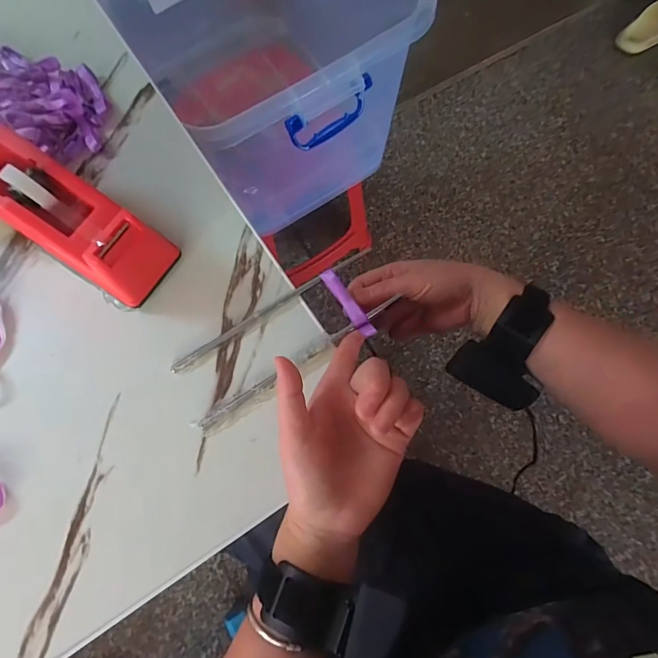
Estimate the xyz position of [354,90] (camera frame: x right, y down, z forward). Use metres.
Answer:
(0.028, -0.256, 0.454)

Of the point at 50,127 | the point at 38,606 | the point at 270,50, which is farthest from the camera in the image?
the point at 270,50

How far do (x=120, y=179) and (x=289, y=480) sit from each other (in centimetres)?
30.8

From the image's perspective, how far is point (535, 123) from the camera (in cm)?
117.8

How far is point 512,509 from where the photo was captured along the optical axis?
458mm

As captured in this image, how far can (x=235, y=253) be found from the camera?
0.36m

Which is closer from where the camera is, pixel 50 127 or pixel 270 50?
pixel 50 127

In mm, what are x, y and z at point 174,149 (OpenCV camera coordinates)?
(-143, -166, 390)

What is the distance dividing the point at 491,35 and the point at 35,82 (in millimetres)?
1372

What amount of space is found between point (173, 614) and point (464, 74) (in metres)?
1.56

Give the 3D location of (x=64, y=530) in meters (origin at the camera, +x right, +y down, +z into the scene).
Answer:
(-0.187, 0.142, 0.298)

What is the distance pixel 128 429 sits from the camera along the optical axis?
31.8 cm

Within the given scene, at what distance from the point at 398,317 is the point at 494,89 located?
3.774 ft

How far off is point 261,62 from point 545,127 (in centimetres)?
83.9

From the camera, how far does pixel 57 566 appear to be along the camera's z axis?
0.29 m

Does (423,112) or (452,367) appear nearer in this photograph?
(452,367)

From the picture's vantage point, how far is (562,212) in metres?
1.11

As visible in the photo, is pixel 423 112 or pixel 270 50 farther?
pixel 423 112

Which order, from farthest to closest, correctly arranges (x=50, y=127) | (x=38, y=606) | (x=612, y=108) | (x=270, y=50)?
(x=612, y=108), (x=270, y=50), (x=50, y=127), (x=38, y=606)

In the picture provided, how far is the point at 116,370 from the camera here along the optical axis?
0.33m

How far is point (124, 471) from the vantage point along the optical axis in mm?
310

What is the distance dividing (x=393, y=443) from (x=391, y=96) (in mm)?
501

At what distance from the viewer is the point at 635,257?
43.06 inches
